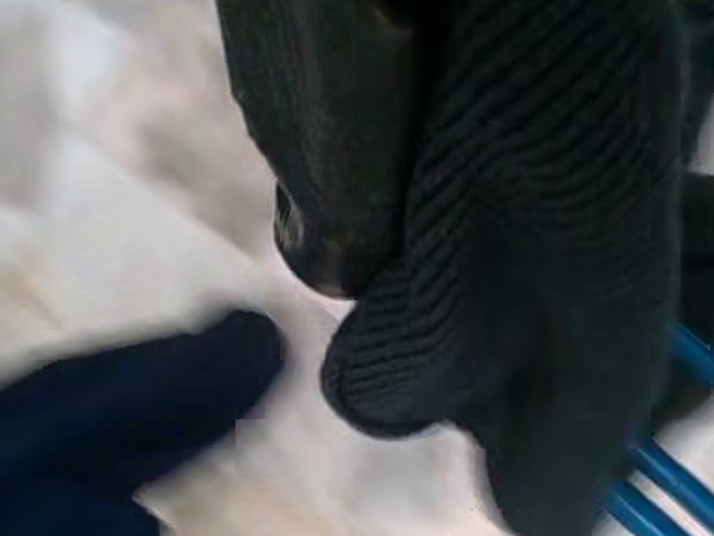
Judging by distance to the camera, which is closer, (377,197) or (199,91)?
(377,197)

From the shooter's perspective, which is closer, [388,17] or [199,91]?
[388,17]

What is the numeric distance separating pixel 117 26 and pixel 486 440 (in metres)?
0.998

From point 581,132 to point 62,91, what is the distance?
43.08 inches

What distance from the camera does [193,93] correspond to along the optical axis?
37.52 inches

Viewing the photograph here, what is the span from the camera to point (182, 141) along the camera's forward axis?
973mm

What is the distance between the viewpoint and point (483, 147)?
65mm

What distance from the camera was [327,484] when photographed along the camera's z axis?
96.4 centimetres

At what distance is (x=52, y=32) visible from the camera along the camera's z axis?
1.035 meters

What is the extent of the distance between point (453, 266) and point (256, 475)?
1.000 m

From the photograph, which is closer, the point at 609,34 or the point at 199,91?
the point at 609,34

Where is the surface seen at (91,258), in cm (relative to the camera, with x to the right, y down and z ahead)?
(-38.7, -1.2, 108.1)

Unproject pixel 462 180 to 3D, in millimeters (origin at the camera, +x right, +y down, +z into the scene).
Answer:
(9, -7, 65)

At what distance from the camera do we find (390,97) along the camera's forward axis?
0.067m

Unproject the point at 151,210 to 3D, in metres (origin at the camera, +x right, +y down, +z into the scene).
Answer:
(-0.280, -0.077, 1.015)

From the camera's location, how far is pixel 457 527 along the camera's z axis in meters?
0.898

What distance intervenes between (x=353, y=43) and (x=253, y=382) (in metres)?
0.766

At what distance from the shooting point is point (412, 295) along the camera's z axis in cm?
7.2

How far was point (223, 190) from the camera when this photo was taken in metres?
0.958

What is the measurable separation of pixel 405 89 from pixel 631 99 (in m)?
0.020

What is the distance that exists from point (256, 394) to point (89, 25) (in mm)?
553
